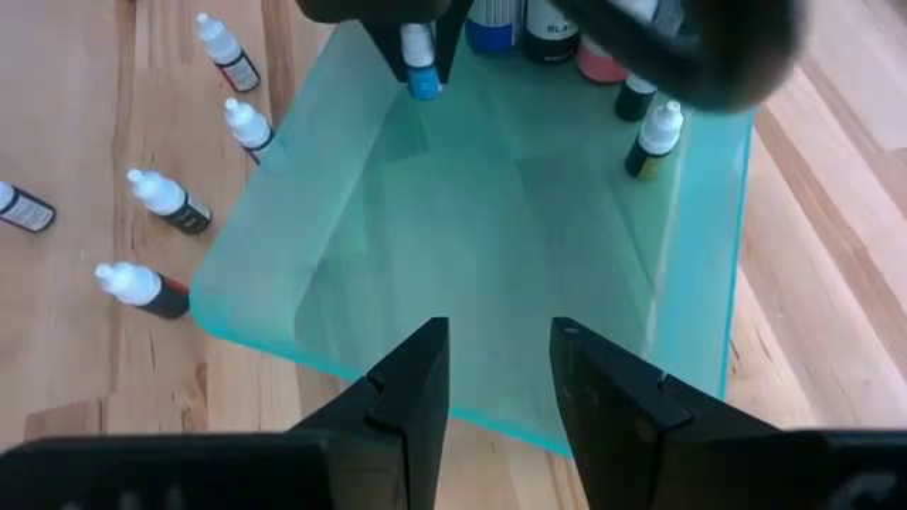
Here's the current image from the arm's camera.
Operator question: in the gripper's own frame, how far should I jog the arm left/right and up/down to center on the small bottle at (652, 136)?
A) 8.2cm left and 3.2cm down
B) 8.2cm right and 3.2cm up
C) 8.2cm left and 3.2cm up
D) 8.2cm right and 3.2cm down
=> B
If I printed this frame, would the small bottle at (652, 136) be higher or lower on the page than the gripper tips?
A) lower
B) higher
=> B
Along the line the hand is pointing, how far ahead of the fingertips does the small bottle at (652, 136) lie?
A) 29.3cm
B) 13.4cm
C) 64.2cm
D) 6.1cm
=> B
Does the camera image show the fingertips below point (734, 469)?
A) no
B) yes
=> A
